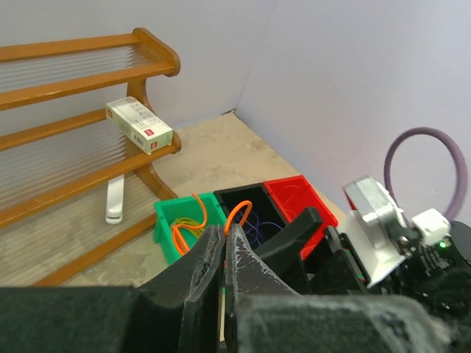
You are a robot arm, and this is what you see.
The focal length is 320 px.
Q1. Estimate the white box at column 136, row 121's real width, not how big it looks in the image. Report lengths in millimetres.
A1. 61mm

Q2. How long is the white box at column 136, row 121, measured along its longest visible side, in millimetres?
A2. 119mm

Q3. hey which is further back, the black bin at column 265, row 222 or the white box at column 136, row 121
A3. The black bin

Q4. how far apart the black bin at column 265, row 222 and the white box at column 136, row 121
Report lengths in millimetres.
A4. 326mm

